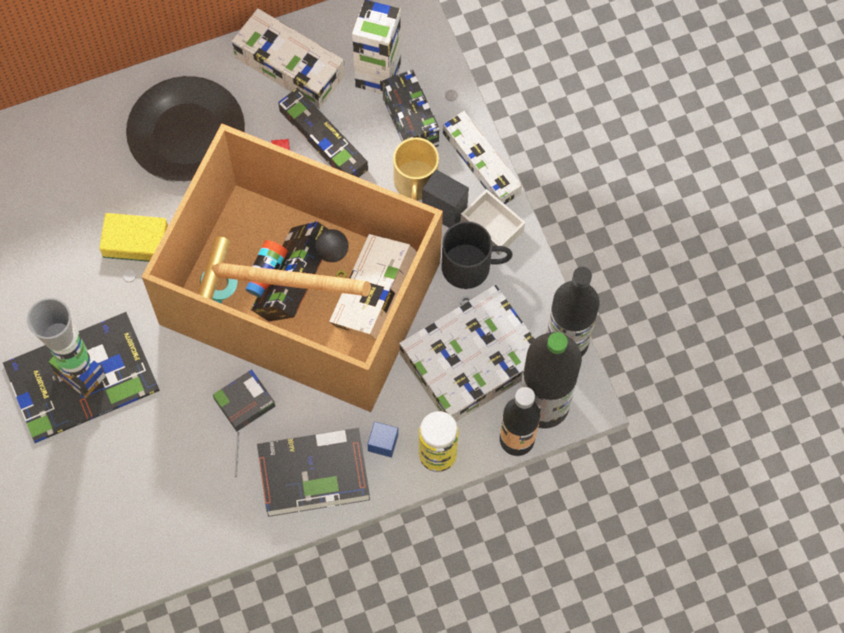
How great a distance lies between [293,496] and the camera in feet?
9.92

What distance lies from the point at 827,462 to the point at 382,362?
1.34 m

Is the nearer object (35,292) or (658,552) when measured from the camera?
(35,292)

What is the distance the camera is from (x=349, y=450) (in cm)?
305.1

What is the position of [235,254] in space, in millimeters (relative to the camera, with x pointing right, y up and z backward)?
(-326, 109, -3209)

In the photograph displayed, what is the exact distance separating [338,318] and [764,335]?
130.9 centimetres

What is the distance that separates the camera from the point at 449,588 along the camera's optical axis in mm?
3841

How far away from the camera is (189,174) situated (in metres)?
3.25

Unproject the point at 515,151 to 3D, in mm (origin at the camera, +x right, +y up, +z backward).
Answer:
(214, 378, -4201)

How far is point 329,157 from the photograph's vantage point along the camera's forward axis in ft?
10.64

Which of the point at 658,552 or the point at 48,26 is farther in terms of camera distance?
the point at 658,552

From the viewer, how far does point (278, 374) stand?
313.4cm

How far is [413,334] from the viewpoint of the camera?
316.2 cm

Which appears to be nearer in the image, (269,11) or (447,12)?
(269,11)

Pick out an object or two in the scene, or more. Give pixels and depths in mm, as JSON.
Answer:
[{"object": "mug", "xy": [469, 255], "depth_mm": 3210}, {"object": "box", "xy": [294, 260], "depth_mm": 3107}]

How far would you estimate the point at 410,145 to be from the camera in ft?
10.54

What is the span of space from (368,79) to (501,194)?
32.5cm

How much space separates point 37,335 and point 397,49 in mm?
853
